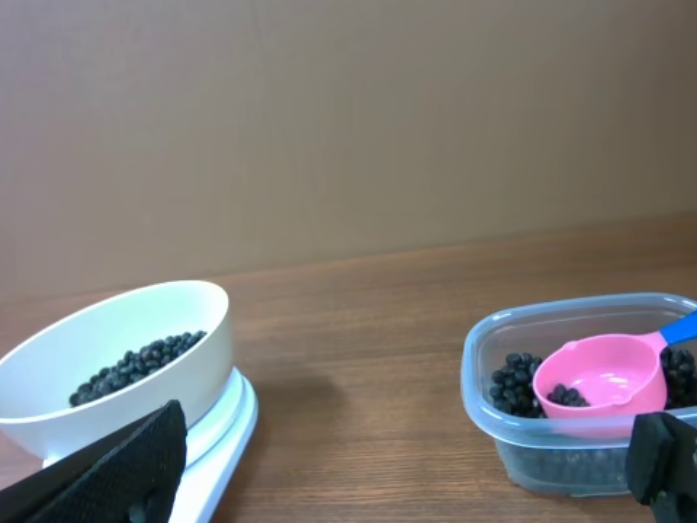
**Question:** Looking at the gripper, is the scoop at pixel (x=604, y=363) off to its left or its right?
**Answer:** Pretty sure it's right.

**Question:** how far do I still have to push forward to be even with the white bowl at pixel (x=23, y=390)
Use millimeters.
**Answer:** The white bowl at pixel (x=23, y=390): 195 millimeters.

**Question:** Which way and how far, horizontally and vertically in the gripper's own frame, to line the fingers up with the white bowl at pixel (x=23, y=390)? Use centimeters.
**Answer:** Move the gripper 28.5 centimeters left and 15.5 centimeters down.

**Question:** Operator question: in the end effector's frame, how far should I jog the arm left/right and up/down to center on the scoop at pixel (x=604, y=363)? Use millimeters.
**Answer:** To center the scoop at pixel (x=604, y=363) on the tool axis, the gripper moves 116 millimeters right and 107 millimeters down.

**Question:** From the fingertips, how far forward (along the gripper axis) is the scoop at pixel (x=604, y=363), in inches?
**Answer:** That'd be 6.5 inches.

